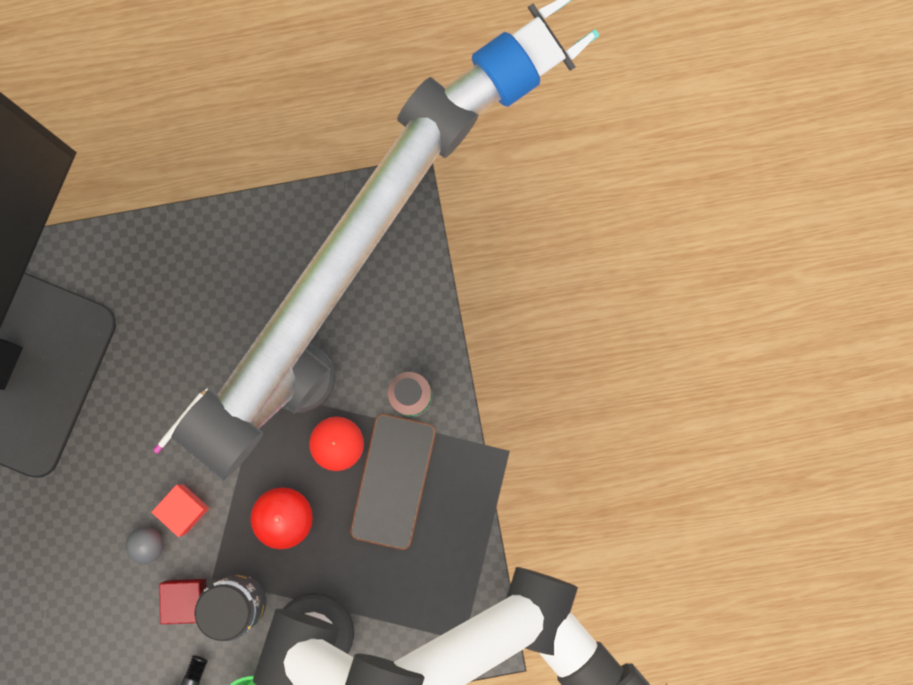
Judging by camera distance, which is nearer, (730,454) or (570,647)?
(570,647)

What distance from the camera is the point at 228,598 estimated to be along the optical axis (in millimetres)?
1583

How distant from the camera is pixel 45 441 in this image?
170.9 cm

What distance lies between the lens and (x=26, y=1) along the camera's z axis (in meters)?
2.548

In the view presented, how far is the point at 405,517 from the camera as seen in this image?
170.1 centimetres

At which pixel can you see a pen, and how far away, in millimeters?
(168, 433), 1712 millimeters

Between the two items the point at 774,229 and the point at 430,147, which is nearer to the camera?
the point at 430,147

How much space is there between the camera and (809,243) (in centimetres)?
251.0

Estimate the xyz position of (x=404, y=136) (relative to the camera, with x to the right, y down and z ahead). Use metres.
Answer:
(-0.058, -0.228, 1.605)

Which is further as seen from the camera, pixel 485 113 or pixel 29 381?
pixel 485 113

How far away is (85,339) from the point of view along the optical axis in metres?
1.719

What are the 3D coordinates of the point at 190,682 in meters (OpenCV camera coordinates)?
(-0.305, 0.390, 1.664)

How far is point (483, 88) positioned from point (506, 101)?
0.099 feet

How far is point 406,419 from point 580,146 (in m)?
0.961

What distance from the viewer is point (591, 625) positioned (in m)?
2.460

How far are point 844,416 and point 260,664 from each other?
1.336 meters

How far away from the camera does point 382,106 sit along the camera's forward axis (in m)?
2.531

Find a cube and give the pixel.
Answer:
[179,600]

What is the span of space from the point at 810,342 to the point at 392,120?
2.686ft
